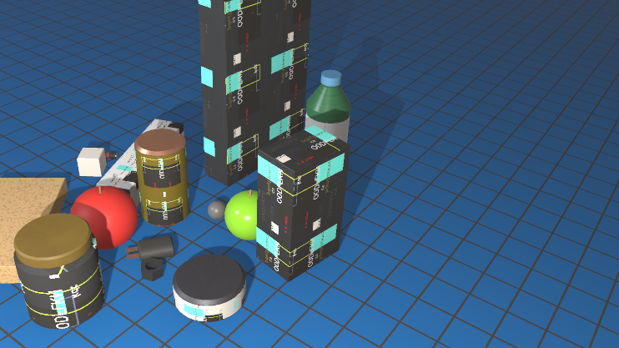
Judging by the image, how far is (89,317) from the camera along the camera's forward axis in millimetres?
687

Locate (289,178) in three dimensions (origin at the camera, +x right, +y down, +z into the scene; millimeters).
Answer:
(-23, 5, 683)

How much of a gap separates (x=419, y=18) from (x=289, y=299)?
3.533 ft

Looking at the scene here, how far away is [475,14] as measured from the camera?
166.1 cm

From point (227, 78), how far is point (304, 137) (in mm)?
162

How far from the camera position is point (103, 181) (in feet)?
2.79

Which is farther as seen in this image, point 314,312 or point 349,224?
point 349,224

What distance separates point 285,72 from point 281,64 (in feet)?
0.06

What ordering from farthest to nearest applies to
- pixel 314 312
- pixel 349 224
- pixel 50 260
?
pixel 349 224 > pixel 314 312 > pixel 50 260

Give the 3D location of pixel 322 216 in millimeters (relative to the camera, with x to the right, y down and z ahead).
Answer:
(16, 52, 753)

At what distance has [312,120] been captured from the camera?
921 mm

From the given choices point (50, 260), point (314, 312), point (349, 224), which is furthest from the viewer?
point (349, 224)

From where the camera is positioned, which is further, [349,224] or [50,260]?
[349,224]

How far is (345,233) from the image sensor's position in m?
0.85

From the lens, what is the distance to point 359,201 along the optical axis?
0.92 meters

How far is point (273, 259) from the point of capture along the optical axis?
770 mm

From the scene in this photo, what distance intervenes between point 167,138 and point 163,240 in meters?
0.13

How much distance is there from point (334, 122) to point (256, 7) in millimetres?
206

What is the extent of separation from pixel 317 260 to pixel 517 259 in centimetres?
27.1

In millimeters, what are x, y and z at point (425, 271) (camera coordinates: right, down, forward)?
(149, 126, 796)

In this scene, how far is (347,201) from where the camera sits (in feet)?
3.00

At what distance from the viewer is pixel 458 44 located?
4.818 ft
